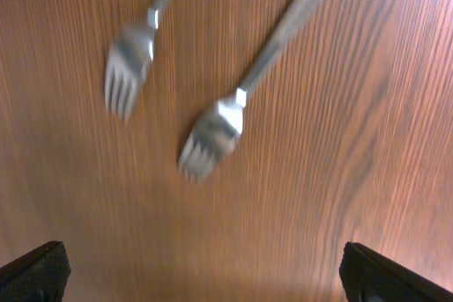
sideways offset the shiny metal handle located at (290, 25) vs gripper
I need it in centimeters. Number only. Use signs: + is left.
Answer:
-5.4
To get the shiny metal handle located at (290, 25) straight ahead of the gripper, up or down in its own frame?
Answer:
up
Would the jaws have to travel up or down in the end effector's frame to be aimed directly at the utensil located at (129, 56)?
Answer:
up
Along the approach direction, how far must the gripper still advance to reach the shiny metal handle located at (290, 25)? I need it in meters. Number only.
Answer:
0.118
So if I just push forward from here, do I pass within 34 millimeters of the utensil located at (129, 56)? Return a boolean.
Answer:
False
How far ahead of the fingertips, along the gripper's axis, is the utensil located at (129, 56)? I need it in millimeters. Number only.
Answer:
133
